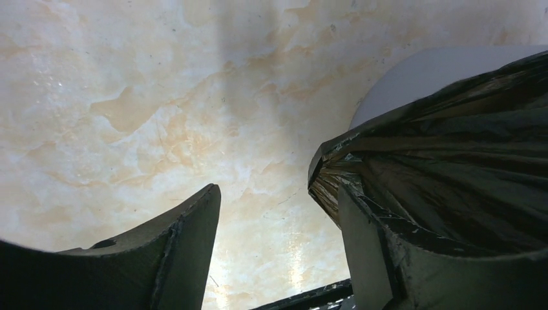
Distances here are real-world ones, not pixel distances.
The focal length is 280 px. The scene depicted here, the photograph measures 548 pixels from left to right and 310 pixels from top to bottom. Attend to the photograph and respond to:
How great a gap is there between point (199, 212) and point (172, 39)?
0.433 ft

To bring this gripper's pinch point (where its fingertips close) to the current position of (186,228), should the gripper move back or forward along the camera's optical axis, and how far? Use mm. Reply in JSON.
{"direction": "back", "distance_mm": 54}

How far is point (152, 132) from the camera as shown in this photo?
0.21 m

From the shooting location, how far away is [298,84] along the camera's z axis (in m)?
0.23

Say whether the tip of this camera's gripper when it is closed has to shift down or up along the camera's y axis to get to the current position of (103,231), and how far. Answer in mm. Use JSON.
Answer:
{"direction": "down", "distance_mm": 43}

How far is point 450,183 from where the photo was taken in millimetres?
124

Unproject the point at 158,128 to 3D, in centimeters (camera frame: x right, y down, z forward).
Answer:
(-8.9, -2.0, 20.6)

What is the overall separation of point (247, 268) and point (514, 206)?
245mm

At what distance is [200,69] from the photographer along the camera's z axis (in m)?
0.20

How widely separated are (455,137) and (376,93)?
0.418ft

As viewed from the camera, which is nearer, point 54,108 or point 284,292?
point 54,108

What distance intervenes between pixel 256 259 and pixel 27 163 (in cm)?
20.8

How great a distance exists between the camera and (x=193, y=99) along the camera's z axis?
20.6 cm

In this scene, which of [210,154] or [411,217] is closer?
[411,217]

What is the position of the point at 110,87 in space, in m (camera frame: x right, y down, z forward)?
(-0.113, -0.045, 0.185)

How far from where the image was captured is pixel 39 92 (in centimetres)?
17.4

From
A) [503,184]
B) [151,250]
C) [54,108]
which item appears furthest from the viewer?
[54,108]

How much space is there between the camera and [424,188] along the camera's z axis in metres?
0.13

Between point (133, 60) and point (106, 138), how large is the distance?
0.194ft

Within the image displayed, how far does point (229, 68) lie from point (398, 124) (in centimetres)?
12.5

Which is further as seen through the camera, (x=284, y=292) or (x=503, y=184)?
(x=284, y=292)

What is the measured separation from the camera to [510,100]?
0.12m

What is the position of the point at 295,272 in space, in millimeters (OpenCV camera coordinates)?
(19, 133, 317)

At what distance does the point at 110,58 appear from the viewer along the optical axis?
0.18 m

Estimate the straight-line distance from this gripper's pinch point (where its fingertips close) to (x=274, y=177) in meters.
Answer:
0.11

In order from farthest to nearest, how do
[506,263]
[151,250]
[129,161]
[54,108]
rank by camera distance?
[129,161], [54,108], [151,250], [506,263]

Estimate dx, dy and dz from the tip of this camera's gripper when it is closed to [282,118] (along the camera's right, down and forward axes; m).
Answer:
(0.003, -0.050, 0.086)
